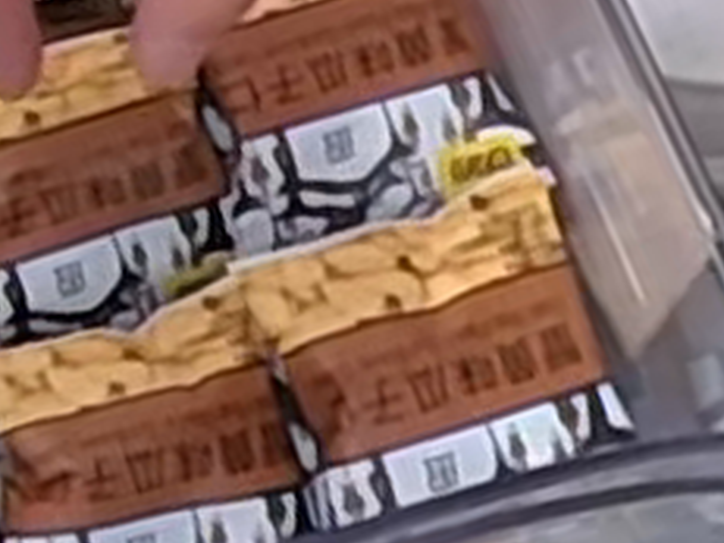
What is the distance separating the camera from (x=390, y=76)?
0.402 meters

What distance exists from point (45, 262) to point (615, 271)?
0.124 metres

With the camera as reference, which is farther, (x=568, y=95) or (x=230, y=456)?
(x=568, y=95)

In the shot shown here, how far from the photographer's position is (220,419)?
36.9 centimetres

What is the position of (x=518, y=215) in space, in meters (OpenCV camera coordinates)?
(0.032, -0.012, 0.389)

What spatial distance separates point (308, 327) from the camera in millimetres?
375

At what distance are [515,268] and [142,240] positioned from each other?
0.263 ft

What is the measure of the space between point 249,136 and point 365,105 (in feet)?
0.085

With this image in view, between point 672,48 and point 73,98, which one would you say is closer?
point 73,98

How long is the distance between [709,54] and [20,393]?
0.590ft

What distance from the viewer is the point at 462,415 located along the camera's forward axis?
1.224ft

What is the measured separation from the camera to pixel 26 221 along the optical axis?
15.19 inches

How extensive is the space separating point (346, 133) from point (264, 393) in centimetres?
6.3

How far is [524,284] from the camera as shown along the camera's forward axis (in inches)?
15.04

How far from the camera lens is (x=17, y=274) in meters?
0.388

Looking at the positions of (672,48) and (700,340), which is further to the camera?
(672,48)

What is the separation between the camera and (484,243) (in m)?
0.386

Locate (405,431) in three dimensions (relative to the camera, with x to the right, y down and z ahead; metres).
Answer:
(0.009, 0.032, 0.371)

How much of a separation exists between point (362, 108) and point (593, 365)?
0.242ft

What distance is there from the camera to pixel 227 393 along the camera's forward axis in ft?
1.218

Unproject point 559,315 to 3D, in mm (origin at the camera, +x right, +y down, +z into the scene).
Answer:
(40, 9, 383)
